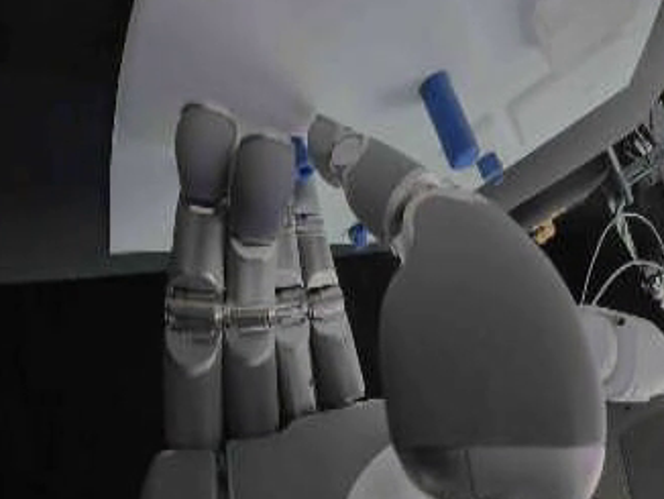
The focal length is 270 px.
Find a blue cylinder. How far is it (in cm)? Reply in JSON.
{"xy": [449, 119], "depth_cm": 11.5}
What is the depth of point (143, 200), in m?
0.12
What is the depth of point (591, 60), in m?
0.15
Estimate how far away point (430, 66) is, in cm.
12.7
